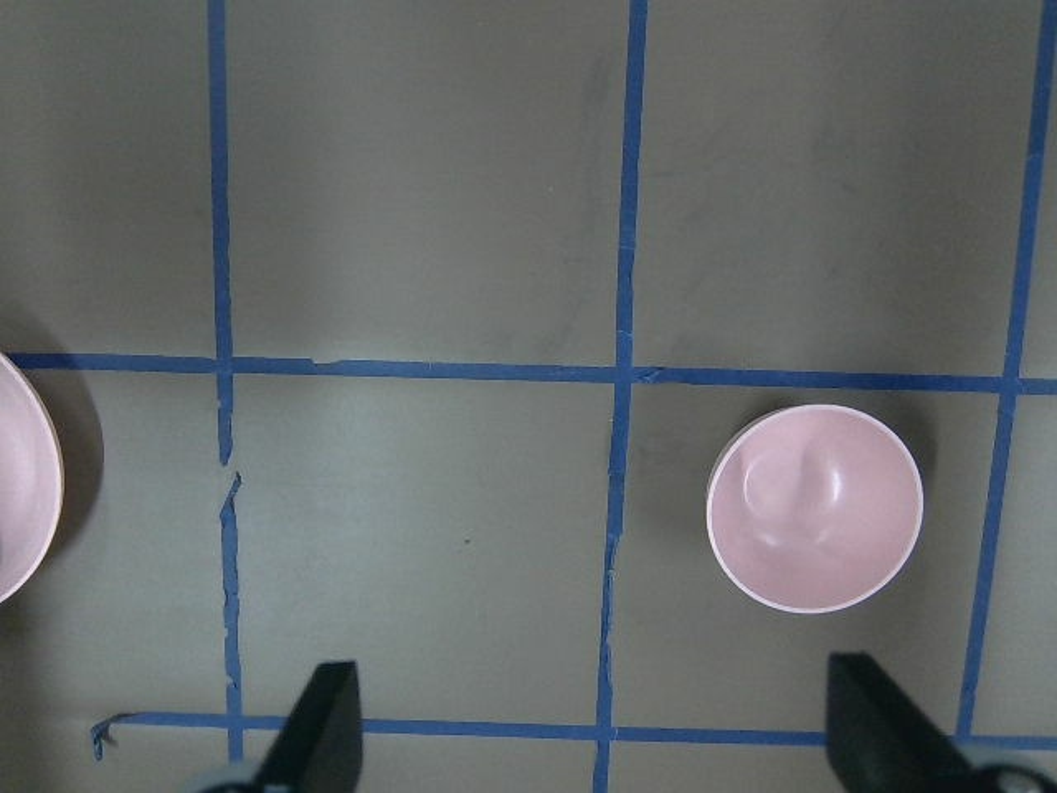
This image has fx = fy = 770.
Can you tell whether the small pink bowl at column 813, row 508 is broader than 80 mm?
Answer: yes
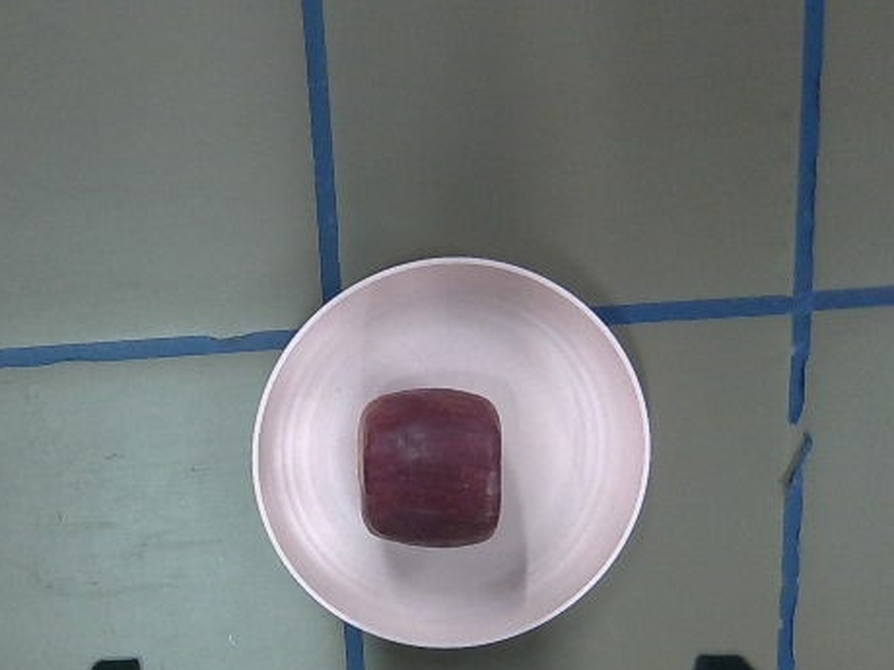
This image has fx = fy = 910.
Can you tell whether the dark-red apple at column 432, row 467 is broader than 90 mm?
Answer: no
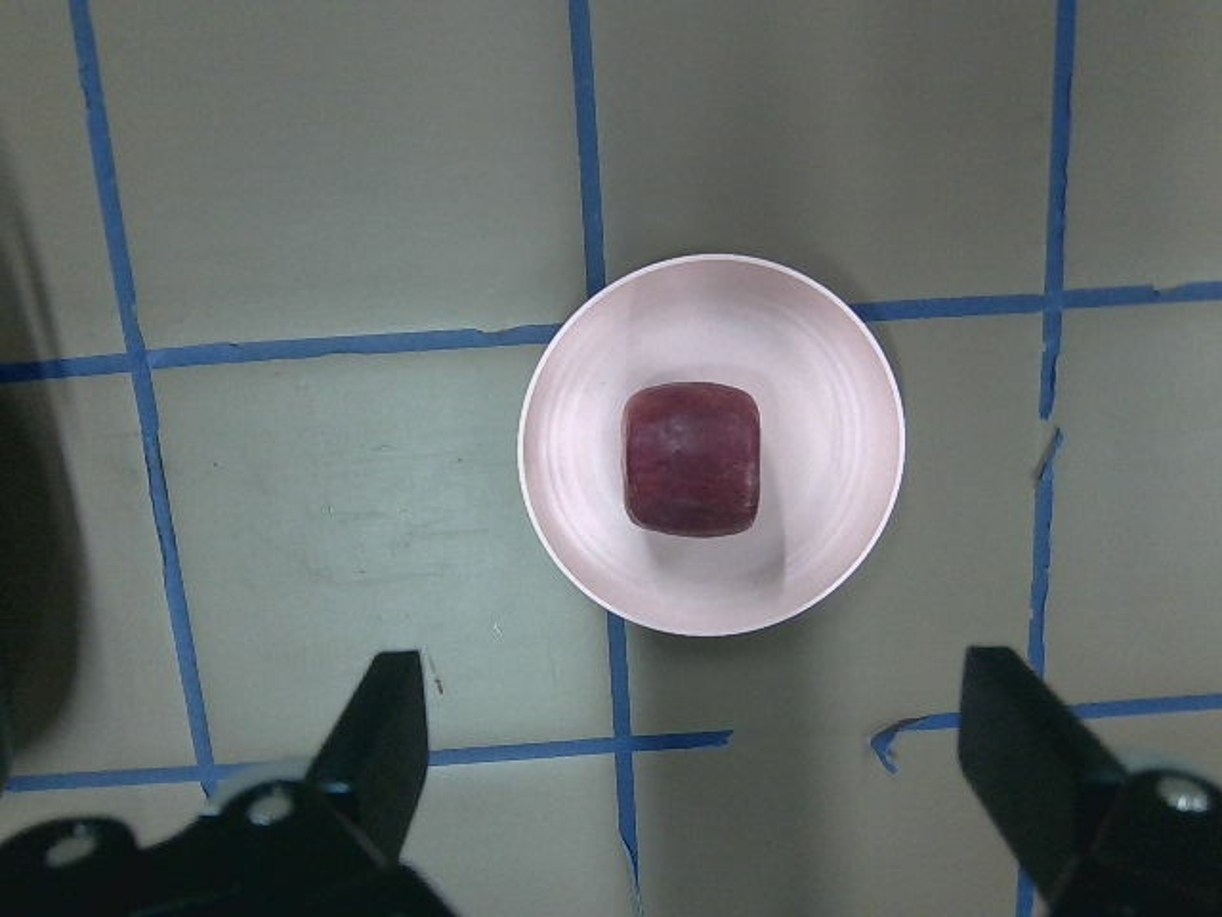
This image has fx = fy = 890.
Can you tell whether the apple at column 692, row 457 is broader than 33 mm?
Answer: yes
